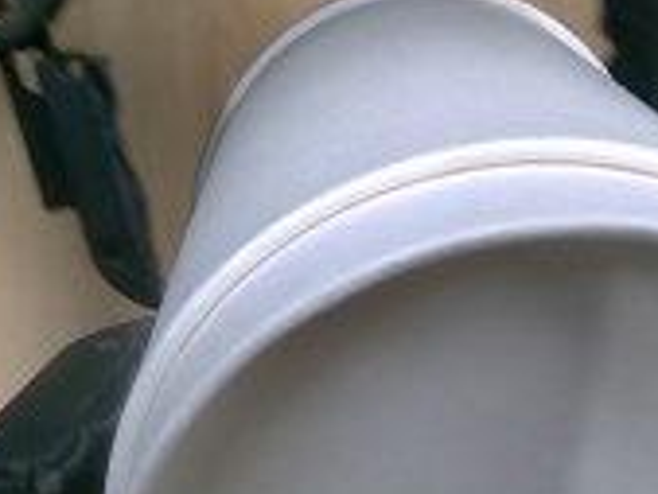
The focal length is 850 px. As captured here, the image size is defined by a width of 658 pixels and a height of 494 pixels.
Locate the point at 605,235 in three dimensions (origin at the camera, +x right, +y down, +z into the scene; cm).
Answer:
(1.8, -0.1, 5.3)

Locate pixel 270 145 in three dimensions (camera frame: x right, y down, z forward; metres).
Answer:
(-0.005, -0.009, 0.080)

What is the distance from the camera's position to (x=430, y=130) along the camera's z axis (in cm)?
6.4

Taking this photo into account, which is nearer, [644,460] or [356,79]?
[644,460]

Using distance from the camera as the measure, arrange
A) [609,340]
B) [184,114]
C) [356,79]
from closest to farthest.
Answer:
[609,340] < [356,79] < [184,114]

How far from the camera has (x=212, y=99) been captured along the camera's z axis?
0.310 metres

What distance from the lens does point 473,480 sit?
62 mm

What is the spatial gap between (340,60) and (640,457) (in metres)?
0.052

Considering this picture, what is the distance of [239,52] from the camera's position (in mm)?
323

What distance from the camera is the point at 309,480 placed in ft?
0.204

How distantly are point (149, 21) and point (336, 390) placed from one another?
30.8cm

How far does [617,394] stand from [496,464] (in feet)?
0.034

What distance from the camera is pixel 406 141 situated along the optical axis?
6.3 centimetres

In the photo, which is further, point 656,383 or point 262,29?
point 262,29

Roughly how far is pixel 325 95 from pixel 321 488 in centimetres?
3.8

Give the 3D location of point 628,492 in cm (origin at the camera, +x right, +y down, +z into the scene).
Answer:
(2.3, 1.9, 6.2)

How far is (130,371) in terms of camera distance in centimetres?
8.4

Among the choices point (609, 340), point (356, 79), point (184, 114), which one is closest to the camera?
point (609, 340)

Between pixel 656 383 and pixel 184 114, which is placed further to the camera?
pixel 184 114

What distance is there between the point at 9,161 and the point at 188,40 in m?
0.079

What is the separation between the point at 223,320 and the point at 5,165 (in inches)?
10.75

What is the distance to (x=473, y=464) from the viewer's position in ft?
0.201

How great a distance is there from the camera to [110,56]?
33.5cm
